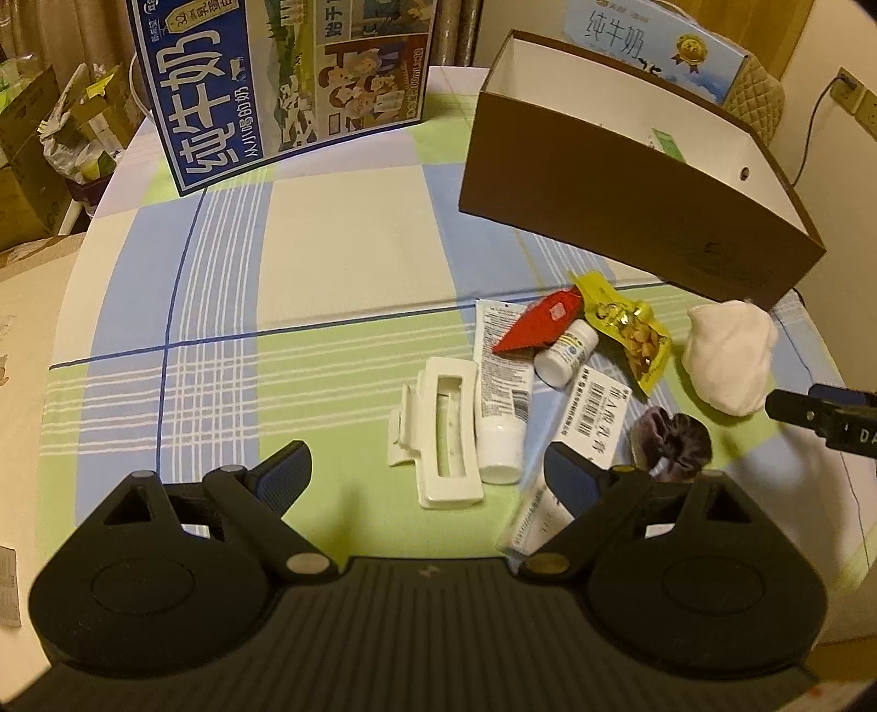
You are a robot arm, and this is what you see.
Zoomed in at the bottom of this image and scrolling up, which of the red packet @ <540, 323> or the white hair clip comes into view first? The white hair clip
Which of the two gets the larger horizontal pixel coordinate, the dark scrunchie or the red packet @ <540, 323>? The dark scrunchie
If the dark scrunchie and the red packet @ <540, 323> swapped places, on which side of the dark scrunchie would the red packet @ <540, 323> then be in the image, left or right? Right
